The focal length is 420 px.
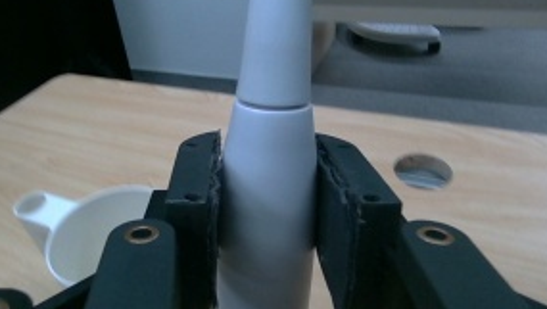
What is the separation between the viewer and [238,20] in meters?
1.340

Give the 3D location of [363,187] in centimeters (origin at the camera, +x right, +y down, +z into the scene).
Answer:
(1.6, 0.6, 7.9)

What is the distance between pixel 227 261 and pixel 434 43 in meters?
1.932

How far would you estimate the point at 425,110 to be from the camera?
149.9cm

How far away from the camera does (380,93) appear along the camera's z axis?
5.290 feet

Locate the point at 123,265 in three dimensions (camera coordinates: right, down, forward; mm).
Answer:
(-22, 16, 60)

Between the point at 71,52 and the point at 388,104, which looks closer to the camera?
the point at 71,52

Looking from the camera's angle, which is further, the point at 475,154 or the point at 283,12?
the point at 475,154

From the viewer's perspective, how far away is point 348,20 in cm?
132.4

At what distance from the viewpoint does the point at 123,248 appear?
6.4 centimetres

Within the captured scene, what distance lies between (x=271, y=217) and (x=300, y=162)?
13 mm

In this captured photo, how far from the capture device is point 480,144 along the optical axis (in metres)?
0.423

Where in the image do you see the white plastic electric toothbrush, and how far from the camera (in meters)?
(265, 200), 0.089 meters

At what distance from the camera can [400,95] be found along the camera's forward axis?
1.584 meters

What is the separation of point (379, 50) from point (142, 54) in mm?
1026

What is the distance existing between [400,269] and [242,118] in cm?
4.1

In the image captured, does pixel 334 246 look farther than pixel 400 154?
No

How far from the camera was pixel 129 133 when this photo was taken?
1.596 feet
